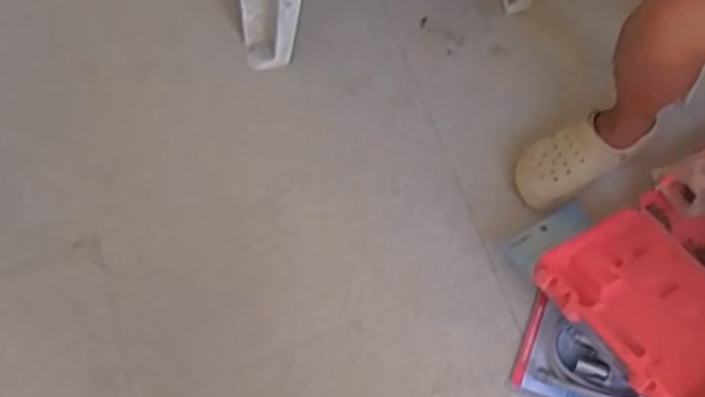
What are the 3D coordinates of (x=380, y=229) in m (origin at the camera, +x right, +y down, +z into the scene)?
(0.051, 0.051, 1.400)

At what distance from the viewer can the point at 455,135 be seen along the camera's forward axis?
145.0cm

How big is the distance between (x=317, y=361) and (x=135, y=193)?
1.390ft

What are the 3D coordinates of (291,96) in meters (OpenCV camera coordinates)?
(-0.102, -0.183, 1.517)

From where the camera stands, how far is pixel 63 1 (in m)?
1.699

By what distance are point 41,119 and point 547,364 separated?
1002 millimetres

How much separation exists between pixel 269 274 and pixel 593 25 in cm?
74.2

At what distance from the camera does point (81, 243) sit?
1.450m

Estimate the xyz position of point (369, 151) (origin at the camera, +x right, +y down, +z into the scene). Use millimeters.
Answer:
(34, -82, 1456)

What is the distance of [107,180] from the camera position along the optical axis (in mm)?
1483

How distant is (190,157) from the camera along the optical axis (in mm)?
1481

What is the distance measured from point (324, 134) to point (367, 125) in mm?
77

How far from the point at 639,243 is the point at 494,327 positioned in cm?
27.0

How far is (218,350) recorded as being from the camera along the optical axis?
4.532 ft

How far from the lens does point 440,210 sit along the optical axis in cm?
137.9

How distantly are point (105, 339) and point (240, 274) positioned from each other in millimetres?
221

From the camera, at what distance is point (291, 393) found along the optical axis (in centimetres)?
133.5

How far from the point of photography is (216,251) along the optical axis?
143.4cm
